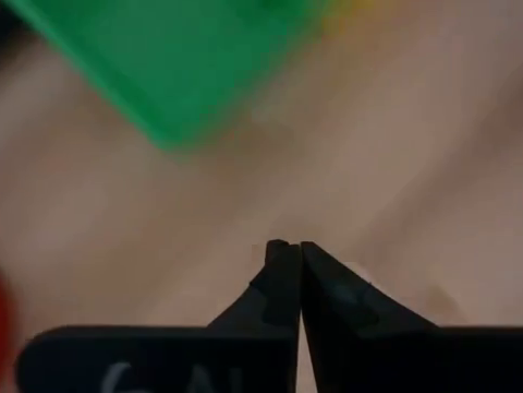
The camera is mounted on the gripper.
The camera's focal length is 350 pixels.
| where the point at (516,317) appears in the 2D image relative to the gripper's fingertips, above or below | below |
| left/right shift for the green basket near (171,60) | 7.3 cm left |
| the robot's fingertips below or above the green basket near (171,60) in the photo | below |
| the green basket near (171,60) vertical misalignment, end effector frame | 6.2 cm up |
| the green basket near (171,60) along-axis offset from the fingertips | 14.0 cm |
